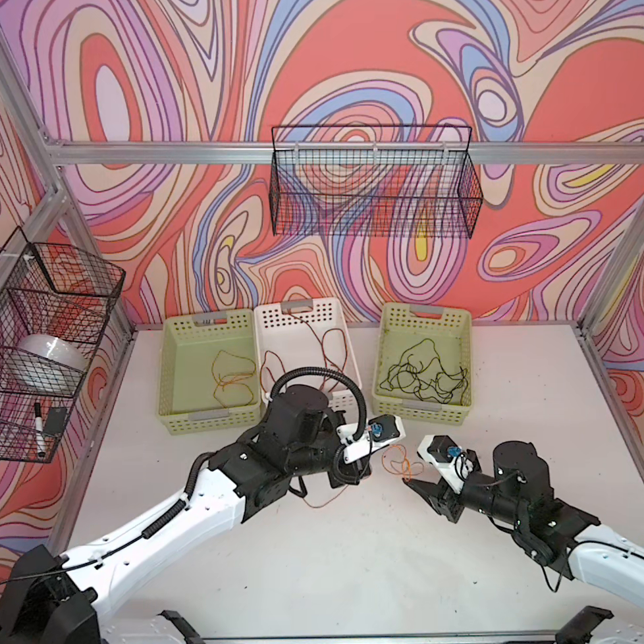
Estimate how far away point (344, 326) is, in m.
1.13
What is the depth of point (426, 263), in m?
1.16
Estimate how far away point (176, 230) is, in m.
1.07
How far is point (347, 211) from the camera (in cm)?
105.4
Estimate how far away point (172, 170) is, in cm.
97.2
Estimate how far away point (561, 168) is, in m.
0.99
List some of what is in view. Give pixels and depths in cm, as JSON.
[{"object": "orange cable", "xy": [235, 383], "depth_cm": 109.7}]
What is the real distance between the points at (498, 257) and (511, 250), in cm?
3.3
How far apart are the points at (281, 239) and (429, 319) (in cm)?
40.7
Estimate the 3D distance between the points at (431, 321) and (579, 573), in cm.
72.1
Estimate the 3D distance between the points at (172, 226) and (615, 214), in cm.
97.8
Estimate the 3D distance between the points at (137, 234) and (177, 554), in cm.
80.4
